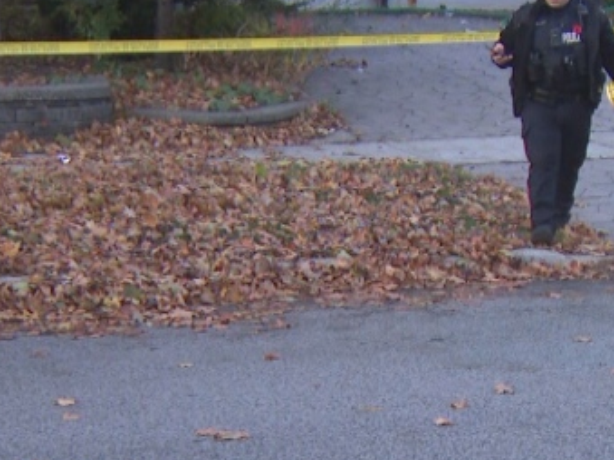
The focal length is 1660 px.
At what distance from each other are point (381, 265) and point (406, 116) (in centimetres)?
628

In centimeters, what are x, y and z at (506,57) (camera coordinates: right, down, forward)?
(122, -107, 1014)

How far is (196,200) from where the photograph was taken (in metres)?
10.6

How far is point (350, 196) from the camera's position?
10.9m

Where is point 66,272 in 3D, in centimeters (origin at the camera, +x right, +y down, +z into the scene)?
(-128, 23, 914)

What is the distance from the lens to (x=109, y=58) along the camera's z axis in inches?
637

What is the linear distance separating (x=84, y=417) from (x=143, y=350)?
1.20 m

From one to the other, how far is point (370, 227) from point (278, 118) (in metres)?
4.93

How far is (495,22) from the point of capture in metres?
21.7

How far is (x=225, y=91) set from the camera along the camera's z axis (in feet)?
50.0

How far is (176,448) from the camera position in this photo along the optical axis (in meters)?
6.22

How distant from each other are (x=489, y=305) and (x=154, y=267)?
189cm

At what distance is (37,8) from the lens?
1696 centimetres

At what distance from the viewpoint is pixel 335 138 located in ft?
48.1

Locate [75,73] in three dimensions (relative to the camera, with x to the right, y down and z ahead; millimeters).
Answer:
(-2108, -1441, 15701)

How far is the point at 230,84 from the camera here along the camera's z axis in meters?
15.5

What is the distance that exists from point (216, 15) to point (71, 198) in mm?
6287
